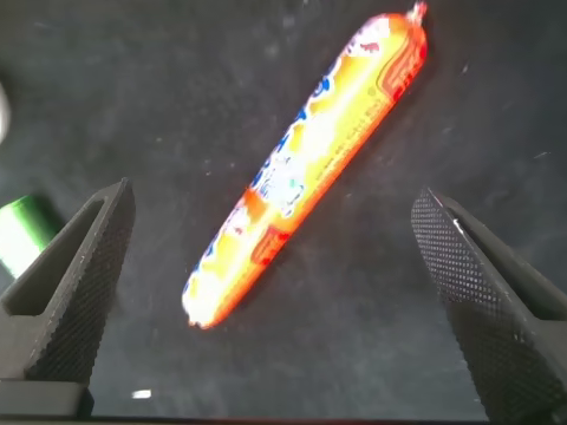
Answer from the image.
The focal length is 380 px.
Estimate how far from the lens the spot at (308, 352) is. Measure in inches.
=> 9.3 in.
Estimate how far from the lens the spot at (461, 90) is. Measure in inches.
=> 6.5 in.
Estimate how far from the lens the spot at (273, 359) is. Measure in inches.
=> 9.5 in.
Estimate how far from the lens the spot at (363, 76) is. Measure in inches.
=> 5.6 in.
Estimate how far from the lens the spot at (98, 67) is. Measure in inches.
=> 6.5 in.
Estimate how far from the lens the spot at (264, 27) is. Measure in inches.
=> 6.2 in.
